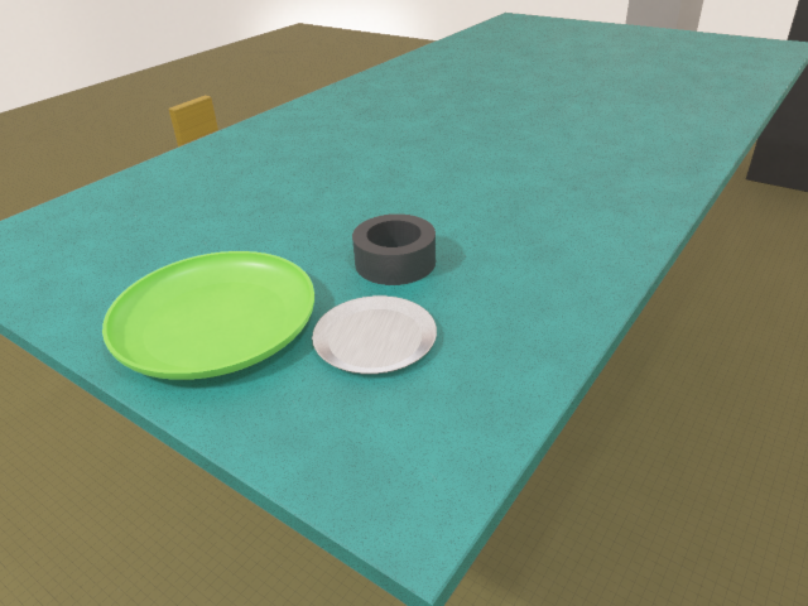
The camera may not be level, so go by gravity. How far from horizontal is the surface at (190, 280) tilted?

~22 deg

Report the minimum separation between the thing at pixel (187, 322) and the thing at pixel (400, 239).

~7.6 centimeters

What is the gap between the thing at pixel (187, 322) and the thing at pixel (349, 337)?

~1.2 centimeters

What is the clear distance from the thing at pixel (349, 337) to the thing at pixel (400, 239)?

~4.1 centimeters

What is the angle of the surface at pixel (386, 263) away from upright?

~0 deg

